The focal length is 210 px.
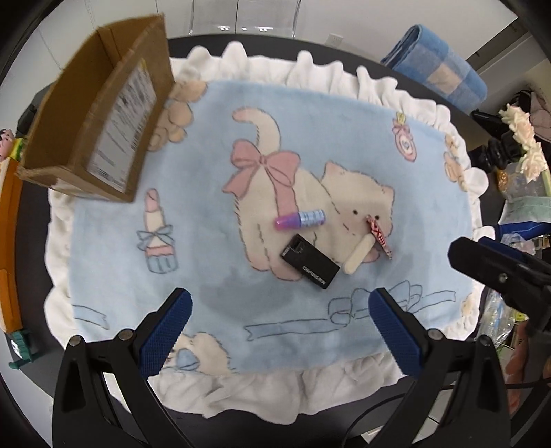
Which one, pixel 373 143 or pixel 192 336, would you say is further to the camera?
pixel 373 143

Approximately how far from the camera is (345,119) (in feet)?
0.929

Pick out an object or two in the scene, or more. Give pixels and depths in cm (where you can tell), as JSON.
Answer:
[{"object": "folded blue checked towel", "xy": [437, 65]}, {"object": "dark table", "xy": [457, 114]}, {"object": "little tube", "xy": [301, 219], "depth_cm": 23.1}, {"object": "blue cat blanket", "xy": [114, 248], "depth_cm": 19.4}, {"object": "brown cardboard box", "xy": [100, 114]}, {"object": "flat black box", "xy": [309, 261], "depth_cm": 23.5}]

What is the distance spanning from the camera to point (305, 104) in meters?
0.272

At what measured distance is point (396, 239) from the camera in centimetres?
27.2

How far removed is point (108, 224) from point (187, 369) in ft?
0.656

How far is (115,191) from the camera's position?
16.3 centimetres

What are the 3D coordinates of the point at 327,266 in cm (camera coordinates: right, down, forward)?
(5.5, 4.5, 23.8)

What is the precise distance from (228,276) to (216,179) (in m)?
0.111

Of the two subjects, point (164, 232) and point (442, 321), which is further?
point (442, 321)

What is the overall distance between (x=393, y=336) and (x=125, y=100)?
262 millimetres

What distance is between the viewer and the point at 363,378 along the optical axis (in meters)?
0.227

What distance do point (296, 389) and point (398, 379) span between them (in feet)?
0.626

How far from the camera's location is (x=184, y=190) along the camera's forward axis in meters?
0.223

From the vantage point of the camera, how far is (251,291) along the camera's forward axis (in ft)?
0.740

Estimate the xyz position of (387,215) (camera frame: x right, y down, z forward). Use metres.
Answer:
(0.153, -0.018, 0.274)

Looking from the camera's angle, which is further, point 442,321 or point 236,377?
point 442,321

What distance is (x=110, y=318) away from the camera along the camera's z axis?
180 mm
